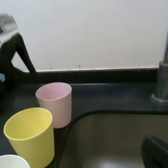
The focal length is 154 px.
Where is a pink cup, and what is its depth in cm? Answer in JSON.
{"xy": [56, 104], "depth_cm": 30.3}
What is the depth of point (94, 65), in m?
0.50
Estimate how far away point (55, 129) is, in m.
0.33
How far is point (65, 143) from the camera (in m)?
0.30
